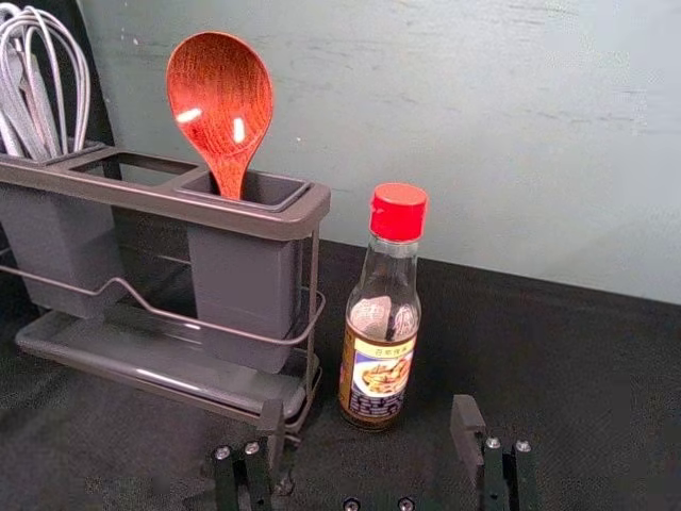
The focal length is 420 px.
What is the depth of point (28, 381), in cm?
30.8
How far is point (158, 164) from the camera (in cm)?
27.3
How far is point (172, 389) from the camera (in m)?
0.296
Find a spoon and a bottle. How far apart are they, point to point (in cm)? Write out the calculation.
Spoon: at (221, 105), depth ≈ 24.5 cm
Bottle: at (380, 331), depth ≈ 24.3 cm
Difference in the image plane ≈ 16.1 cm
Depth difference = 24.5 - 24.3 = 0.2 cm
Straight-line distance = √(difference in the image plane² + depth difference²) = √(16.1² + 0.2²) = 16.1 cm
